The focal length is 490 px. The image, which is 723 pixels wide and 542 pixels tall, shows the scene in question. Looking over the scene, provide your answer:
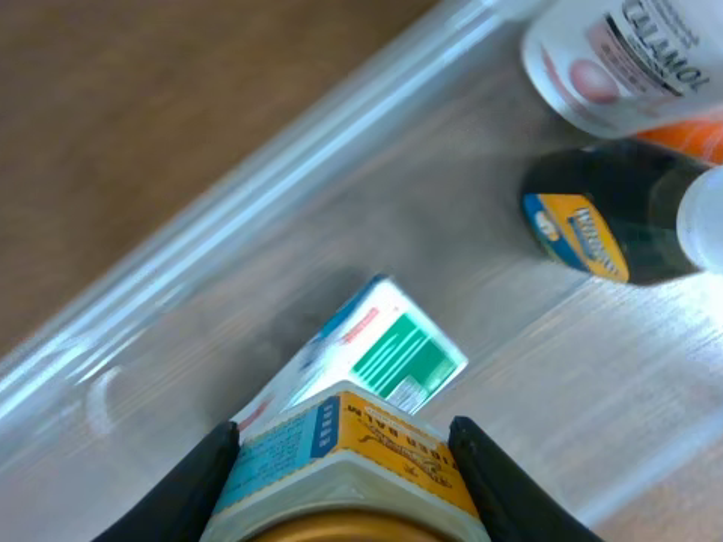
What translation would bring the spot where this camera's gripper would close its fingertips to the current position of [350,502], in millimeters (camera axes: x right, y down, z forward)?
(2, -4, -32)

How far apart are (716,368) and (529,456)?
102 millimetres

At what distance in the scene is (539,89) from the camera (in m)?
0.22

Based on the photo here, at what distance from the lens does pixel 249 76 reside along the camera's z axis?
21.7 centimetres

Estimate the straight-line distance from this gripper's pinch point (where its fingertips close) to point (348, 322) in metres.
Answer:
0.11

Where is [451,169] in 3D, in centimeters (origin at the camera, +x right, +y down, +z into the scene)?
(4.1, -4.6, 22.5)

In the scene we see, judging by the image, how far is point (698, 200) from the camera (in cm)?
12.2

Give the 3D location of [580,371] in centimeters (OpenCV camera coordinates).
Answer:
(10.7, 4.9, 24.0)

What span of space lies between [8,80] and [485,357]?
25.3cm

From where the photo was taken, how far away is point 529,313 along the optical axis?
235 millimetres

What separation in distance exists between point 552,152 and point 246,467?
7.89 inches

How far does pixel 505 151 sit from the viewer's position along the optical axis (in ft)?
0.74

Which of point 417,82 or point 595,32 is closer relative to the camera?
point 595,32

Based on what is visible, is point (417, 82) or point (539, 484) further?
point (539, 484)

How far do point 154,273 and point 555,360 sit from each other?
0.640ft

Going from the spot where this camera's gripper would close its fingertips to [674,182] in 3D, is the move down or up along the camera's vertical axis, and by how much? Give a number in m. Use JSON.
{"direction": "up", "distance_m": 0.059}

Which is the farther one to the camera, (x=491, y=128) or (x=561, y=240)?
(x=491, y=128)

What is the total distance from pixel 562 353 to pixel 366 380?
0.10m

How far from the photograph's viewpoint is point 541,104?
0.733 ft

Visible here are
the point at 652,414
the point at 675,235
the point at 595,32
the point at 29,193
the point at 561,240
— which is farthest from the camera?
the point at 652,414

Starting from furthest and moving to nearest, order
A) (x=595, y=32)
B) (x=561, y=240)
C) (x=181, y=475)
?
(x=561, y=240) → (x=595, y=32) → (x=181, y=475)

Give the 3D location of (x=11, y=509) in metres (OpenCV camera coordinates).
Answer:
(-0.173, 0.118, 0.235)

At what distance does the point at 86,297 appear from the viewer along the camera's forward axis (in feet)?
0.74

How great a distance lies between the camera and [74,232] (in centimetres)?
22.1

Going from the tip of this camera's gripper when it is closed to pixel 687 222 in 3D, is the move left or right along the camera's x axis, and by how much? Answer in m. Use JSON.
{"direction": "right", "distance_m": 0.084}

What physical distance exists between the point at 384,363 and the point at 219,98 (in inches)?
5.41

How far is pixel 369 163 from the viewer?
0.22 m
